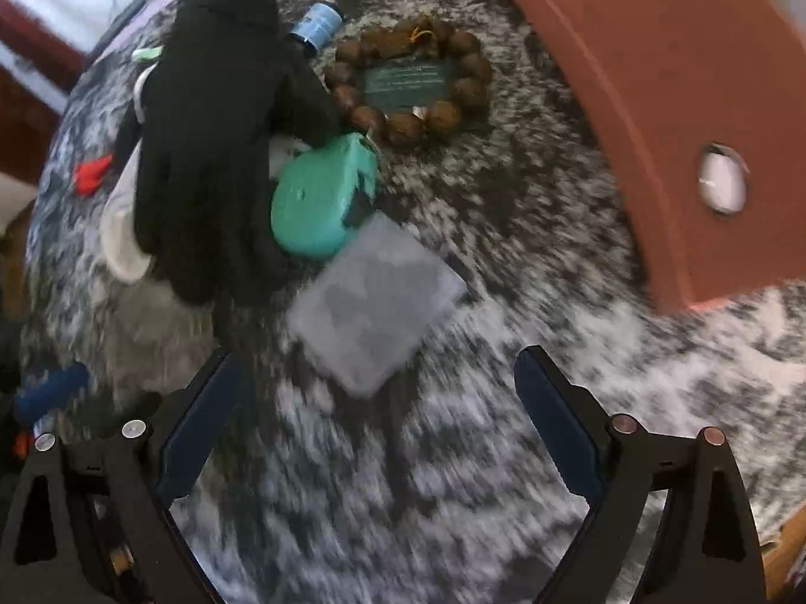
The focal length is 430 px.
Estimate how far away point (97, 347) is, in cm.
26.6
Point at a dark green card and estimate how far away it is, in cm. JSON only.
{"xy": [409, 83], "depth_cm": 24.2}
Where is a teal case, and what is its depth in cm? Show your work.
Position in the image: (322, 197)
Edge pixels: (279, 244), (371, 139)
Apparent size = √((371 − 279)² + (244 − 139)²) = 140 px
True size ≈ 7.6 cm
Depth = focal length × true size / apparent size = 430 × 7.6 / 140 = 23.3 cm
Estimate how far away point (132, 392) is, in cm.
24.7
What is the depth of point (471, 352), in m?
0.198
